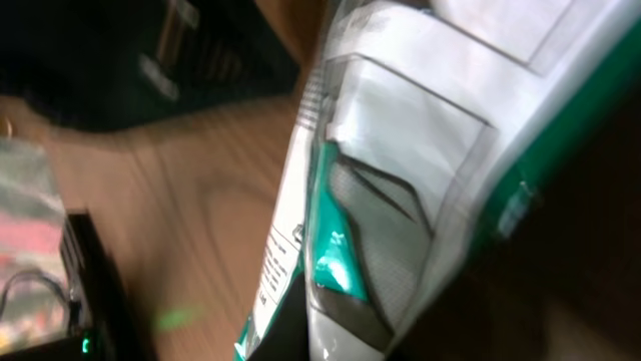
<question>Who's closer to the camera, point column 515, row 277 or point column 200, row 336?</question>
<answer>point column 515, row 277</answer>
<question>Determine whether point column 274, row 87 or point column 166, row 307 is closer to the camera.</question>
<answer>point column 274, row 87</answer>
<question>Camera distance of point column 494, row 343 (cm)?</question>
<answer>10.5</answer>
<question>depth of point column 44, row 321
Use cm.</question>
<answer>87.4</answer>
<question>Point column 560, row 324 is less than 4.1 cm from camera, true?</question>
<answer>No</answer>
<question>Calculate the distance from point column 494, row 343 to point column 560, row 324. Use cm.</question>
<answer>2.0</answer>
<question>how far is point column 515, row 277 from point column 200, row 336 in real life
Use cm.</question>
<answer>20.1</answer>
